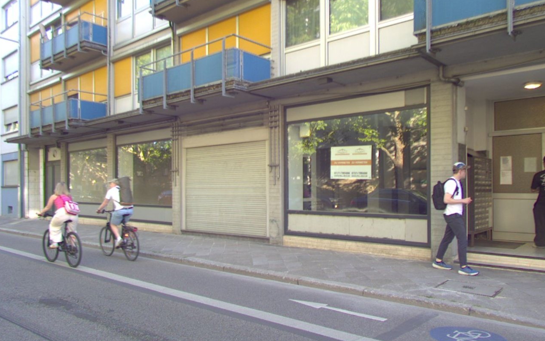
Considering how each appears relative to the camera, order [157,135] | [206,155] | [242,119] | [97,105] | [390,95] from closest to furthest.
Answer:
[390,95]
[242,119]
[206,155]
[157,135]
[97,105]

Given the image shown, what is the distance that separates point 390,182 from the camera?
589 inches

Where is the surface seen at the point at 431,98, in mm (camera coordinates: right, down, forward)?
(3014, -1322, 8240)

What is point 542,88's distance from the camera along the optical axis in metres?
8.90

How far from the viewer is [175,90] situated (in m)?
10.9

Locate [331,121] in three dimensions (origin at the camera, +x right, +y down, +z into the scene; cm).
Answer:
(137, -111, 997)

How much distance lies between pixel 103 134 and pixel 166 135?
3.63m

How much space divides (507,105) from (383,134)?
5.05 meters

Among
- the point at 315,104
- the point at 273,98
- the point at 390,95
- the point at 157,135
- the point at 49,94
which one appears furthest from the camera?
the point at 49,94

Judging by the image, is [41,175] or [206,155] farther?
[41,175]

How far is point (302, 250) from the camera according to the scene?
978 centimetres

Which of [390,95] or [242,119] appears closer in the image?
[390,95]

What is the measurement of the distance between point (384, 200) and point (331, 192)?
16.6 feet

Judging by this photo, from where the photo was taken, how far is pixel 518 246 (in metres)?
8.52

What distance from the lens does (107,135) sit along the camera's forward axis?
15818 mm

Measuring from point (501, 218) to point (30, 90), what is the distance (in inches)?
833

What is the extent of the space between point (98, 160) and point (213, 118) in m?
9.54

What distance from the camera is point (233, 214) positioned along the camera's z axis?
11.6 meters

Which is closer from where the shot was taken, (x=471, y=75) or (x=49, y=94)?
(x=471, y=75)

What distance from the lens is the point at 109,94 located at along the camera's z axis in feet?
51.7

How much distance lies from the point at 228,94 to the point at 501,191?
255 inches

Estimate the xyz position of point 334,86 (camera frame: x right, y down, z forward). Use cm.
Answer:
(135, -179, 941)

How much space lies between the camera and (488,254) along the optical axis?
7678 mm
